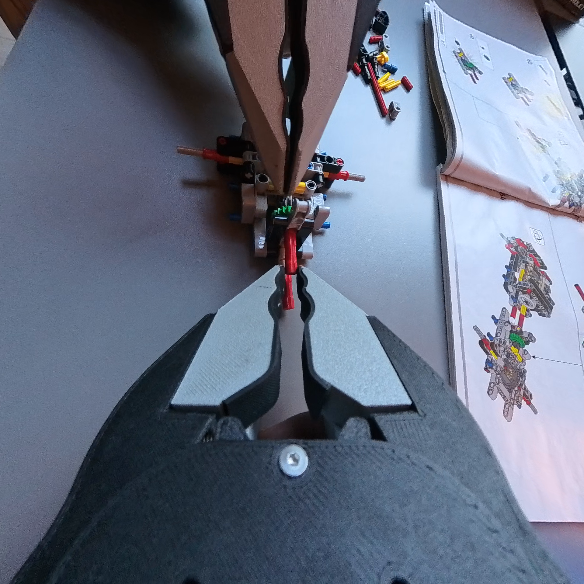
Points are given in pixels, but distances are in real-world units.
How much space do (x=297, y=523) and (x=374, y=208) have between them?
204 millimetres

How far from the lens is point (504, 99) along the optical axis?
0.283 meters

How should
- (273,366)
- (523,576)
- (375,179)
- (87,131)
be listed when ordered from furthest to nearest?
(375,179) > (87,131) > (273,366) > (523,576)

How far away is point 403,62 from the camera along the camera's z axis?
26.7 centimetres

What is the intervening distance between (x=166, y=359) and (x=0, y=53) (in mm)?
1593

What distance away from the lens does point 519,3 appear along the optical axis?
376 mm

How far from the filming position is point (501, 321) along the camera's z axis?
0.194m

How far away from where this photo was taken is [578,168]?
26.1 centimetres

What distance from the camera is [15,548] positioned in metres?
0.104

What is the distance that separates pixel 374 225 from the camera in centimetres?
19.6

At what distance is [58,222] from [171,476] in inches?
6.57

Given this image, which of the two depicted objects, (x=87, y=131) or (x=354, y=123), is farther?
(x=354, y=123)

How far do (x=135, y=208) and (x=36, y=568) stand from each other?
16.3 centimetres

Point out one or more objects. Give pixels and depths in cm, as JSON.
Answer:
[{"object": "grey-and-black brick assembly", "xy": [281, 218], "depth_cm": 14.1}, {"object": "worktop", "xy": [95, 221], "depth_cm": 14.8}]

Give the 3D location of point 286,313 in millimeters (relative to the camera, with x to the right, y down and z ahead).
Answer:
(-3, 14, 160)

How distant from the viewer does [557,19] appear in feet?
1.299

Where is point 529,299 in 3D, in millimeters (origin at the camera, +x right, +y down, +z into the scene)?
(201, 6, 207)

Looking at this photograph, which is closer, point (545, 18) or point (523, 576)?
point (523, 576)
